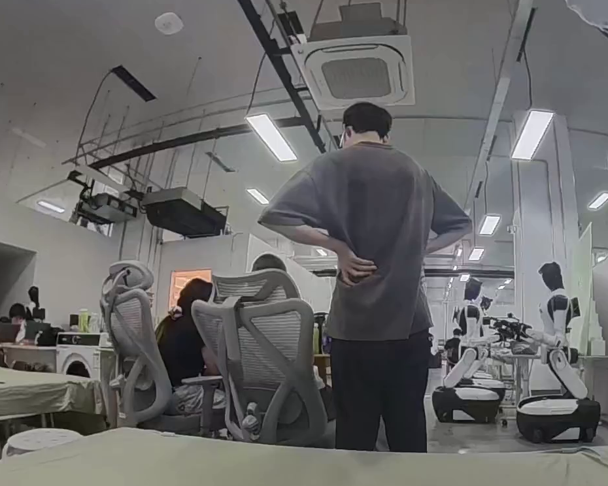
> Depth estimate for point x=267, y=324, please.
123.8 cm
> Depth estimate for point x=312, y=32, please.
317.5 cm
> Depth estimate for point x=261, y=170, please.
754.9 cm
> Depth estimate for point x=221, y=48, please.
533.3 cm
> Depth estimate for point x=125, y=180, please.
757.2 cm
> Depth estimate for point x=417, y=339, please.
106.7 cm
